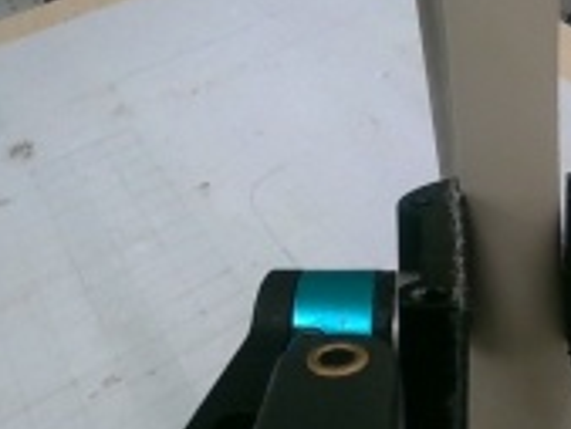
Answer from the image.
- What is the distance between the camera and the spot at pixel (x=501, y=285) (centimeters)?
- About 9.9 centimetres.
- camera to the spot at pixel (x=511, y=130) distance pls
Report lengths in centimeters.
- About 9.4 centimetres.
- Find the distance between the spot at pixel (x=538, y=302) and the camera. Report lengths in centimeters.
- About 9.9 centimetres.
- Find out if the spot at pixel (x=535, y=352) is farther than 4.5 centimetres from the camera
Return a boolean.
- True
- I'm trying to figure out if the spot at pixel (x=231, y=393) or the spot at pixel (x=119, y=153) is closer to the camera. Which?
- The spot at pixel (x=231, y=393).
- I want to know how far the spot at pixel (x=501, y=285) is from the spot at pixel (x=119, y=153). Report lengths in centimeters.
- About 45.7 centimetres.
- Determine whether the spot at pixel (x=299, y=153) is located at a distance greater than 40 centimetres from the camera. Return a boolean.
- True
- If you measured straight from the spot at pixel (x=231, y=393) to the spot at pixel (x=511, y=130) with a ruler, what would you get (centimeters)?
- About 4.9 centimetres.
